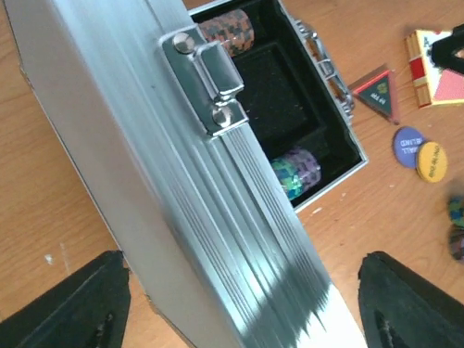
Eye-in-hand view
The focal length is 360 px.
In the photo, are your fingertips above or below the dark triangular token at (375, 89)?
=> Below.
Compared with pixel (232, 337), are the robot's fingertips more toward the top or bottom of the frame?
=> Top.
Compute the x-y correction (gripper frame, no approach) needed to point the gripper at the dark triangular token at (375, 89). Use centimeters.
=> 14.9cm right, then 4.6cm down.
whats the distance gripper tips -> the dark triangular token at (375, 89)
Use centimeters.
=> 36.3cm.
